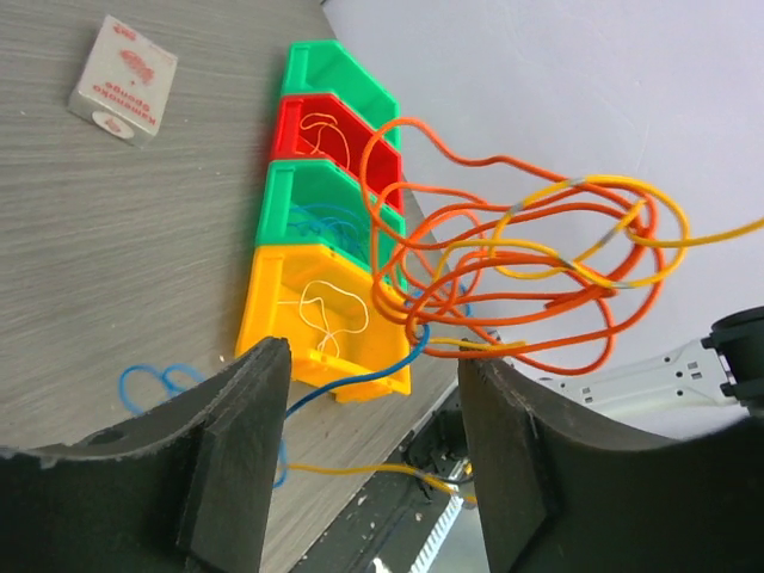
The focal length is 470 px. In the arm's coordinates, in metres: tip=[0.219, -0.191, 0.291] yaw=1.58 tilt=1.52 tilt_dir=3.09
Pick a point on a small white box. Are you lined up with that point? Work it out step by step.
Small white box: pixel (121, 94)
Spot straight below the gripper: (60, 483)
Gap right in the picture ≈ -0.072 m (measured in the arm's xy plane; from this camera angle, the point appears right of the landing spot)
Gap up in the picture ≈ 0.309 m
Picture right, in the arm's axes = (cos(yaw), sin(yaw)) = (cos(1.58), sin(1.58)) = (-0.009, 1.000)
Picture up, in the arm's axes = (-sin(yaw), cos(yaw)) = (-1.000, -0.009)
Move = gap right · picture right + gap up · picture up = -0.072 · (-0.009, 1.000) + 0.309 · (-1.000, -0.009) = (-0.308, -0.075) m
Goal = tip + move = (0.219, -0.191) + (-0.308, -0.075) = (-0.089, -0.266) m
Distance to move = √((-0.308)² + (-0.075)²) = 0.317 m
Lined up (within 0.02 m)? 0.317 ≥ 0.02, so no
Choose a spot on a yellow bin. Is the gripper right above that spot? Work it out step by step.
Yellow bin: pixel (284, 269)
Spot straight below the gripper: (60, 483)
Gap right in the picture ≈ 0.122 m
Gap up in the picture ≈ 0.222 m
Picture right, in the arm's axes = (cos(yaw), sin(yaw)) = (cos(1.58), sin(1.58)) = (-0.009, 1.000)
Picture up, in the arm's axes = (-sin(yaw), cos(yaw)) = (-1.000, -0.009)
Move = gap right · picture right + gap up · picture up = 0.122 · (-0.009, 1.000) + 0.222 · (-1.000, -0.009) = (-0.223, 0.120) m
Goal = tip + move = (0.219, -0.191) + (-0.223, 0.120) = (-0.004, -0.071) m
Distance to move = √((-0.223)² + 0.120²) = 0.253 m
Lined up (within 0.02 m)? 0.253 ≥ 0.02, so no
